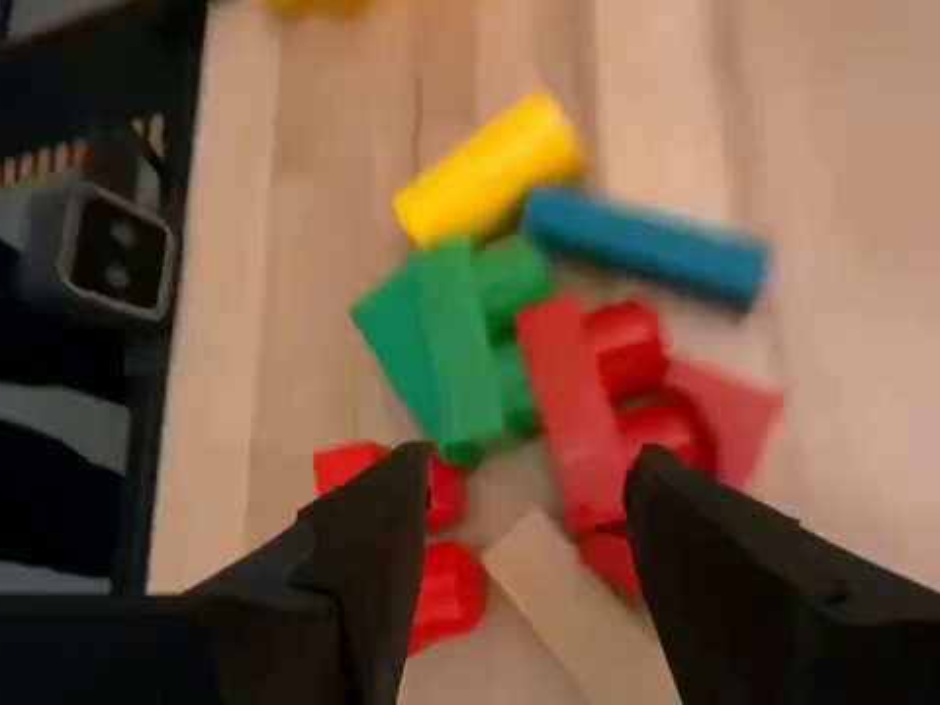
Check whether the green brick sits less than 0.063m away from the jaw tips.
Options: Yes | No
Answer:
No
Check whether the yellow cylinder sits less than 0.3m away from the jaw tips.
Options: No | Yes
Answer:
Yes
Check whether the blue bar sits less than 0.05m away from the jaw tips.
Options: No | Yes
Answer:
No
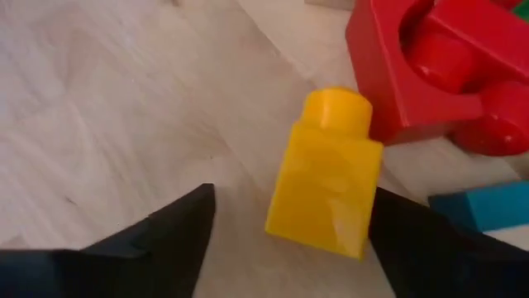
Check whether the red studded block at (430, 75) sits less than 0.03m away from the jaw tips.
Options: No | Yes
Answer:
No
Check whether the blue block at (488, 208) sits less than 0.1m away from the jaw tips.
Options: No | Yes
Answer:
Yes
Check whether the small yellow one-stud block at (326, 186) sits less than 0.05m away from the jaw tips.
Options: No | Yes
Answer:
Yes
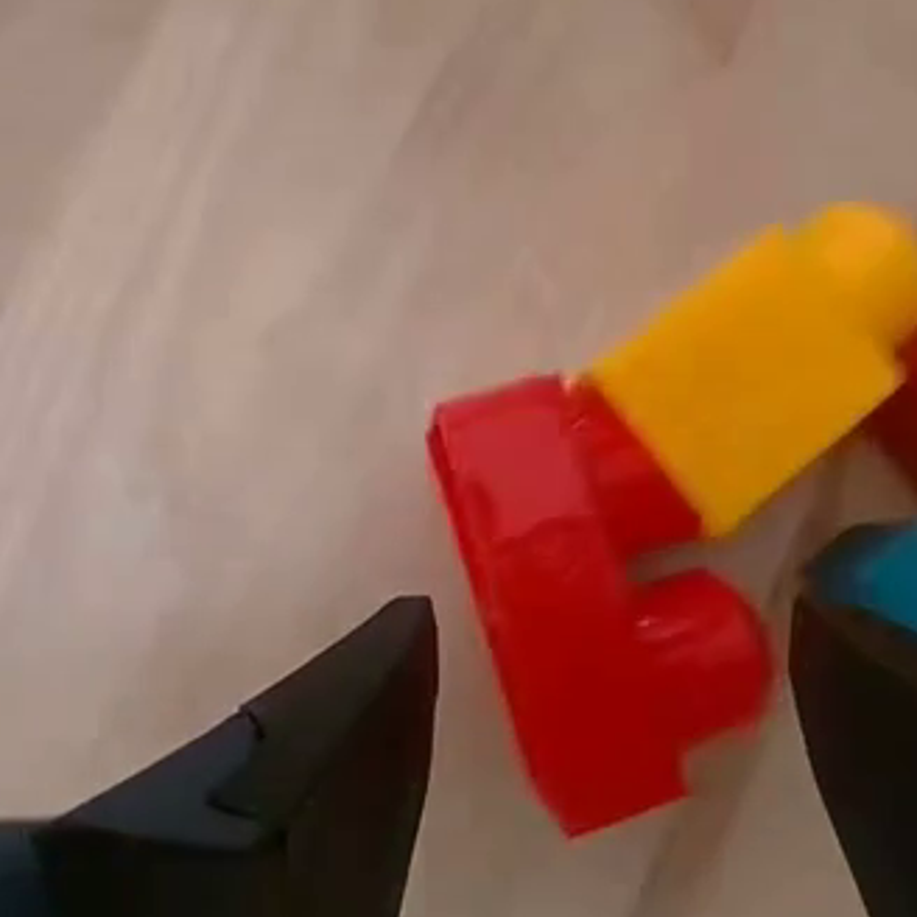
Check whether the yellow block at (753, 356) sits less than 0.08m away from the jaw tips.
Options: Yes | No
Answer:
Yes
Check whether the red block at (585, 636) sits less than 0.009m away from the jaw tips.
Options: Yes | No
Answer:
No
